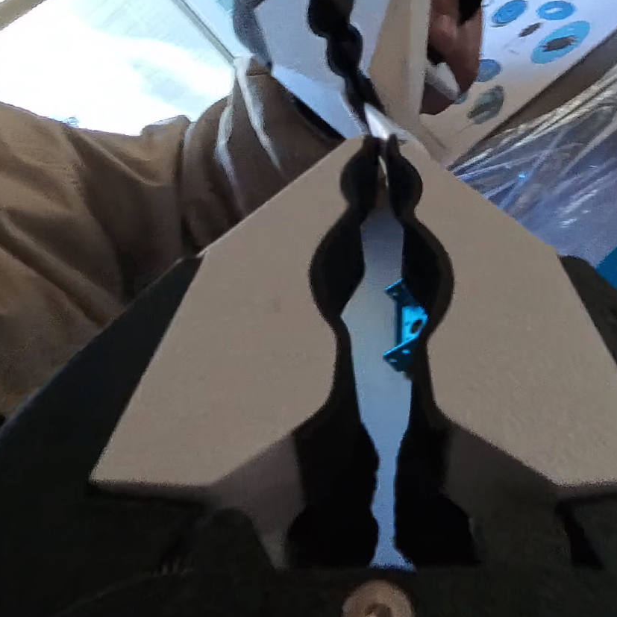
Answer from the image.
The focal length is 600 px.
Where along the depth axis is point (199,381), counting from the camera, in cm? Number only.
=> 8.0
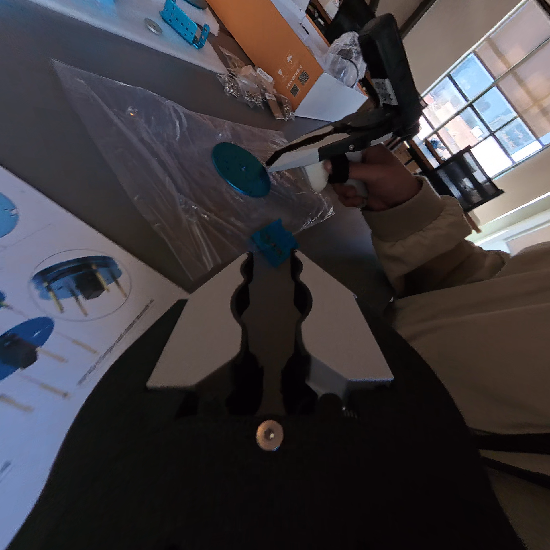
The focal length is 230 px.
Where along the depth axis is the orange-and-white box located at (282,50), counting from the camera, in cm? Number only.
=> 42.2
